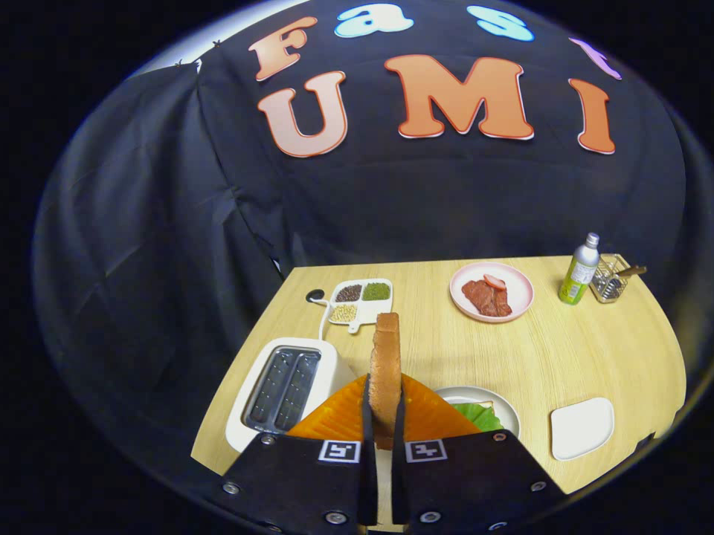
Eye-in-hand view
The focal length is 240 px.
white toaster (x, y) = x=285, y=394
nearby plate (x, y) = x=508, y=412
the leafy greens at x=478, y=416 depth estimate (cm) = 25.7
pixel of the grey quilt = Not in this picture.
